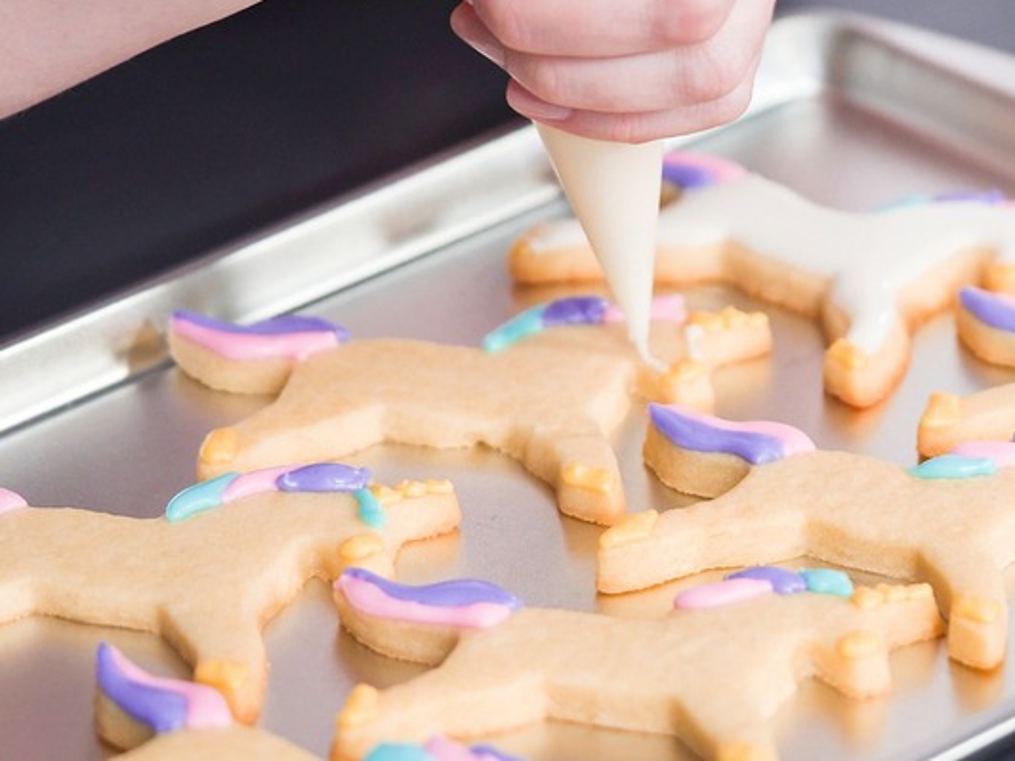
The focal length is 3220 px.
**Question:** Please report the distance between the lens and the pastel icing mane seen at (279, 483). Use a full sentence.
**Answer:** The pastel icing mane seen at (279, 483) sits 635 millimeters from the camera.

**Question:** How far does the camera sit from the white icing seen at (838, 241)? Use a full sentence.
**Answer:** Seen from the camera, the white icing seen at (838, 241) lies at a depth of 712 millimeters.

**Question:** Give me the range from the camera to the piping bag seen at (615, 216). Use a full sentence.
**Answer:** The piping bag seen at (615, 216) appears at a camera distance of 631 millimeters.

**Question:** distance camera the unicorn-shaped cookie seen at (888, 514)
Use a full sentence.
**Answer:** The unicorn-shaped cookie seen at (888, 514) lies at roughly 617 millimeters from the camera.

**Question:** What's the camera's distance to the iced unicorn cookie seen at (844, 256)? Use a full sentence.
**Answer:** From the lens, the iced unicorn cookie seen at (844, 256) is about 706 millimeters away.

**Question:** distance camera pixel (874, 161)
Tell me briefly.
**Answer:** The camera is separated from pixel (874, 161) by 771 millimeters.

